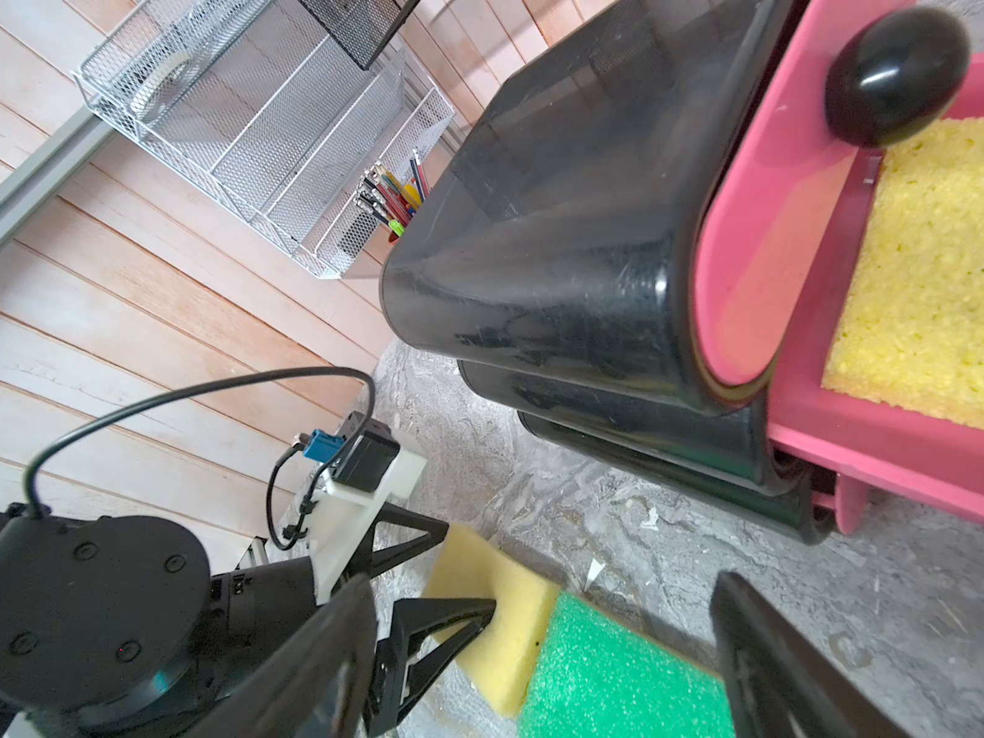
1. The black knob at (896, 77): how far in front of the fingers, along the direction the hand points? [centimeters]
6.5 centimeters
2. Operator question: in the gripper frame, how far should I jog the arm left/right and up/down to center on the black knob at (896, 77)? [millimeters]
90 millimeters right and 102 millimeters up
